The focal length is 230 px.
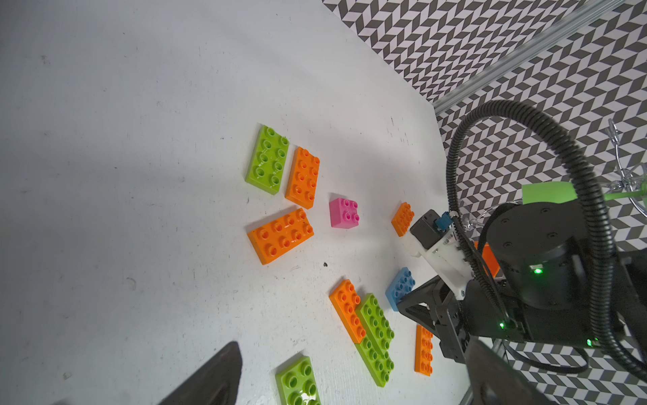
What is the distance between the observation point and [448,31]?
532 millimetres

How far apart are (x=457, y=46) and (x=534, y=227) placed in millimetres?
595

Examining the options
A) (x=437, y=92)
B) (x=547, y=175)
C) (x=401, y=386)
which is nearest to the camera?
(x=401, y=386)

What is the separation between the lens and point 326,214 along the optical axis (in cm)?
28.9

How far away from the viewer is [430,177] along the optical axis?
1.866ft

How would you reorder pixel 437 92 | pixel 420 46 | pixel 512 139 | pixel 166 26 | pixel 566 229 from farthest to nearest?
pixel 437 92 > pixel 512 139 > pixel 420 46 > pixel 166 26 > pixel 566 229

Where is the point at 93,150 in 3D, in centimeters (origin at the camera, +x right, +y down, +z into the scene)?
(-16.6, -4.2, 15.0)

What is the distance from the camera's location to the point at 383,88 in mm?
496

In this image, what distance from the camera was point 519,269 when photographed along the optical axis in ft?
0.578

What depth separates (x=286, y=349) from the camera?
21.1 cm

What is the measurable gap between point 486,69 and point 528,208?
689mm

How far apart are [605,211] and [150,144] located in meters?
0.308

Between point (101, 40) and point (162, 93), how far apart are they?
43 millimetres

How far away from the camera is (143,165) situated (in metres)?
0.167

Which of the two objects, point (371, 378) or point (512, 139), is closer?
point (371, 378)

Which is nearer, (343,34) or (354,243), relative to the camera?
(354,243)

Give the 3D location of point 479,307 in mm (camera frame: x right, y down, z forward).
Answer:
(142, 87, 238)

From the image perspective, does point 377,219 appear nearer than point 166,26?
No

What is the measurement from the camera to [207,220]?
7.42 inches

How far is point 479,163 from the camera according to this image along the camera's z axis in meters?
0.717

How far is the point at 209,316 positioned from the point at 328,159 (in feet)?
0.728

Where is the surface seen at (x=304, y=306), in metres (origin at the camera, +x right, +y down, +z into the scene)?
(-0.041, 0.086, 0.235)

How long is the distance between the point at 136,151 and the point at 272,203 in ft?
0.361
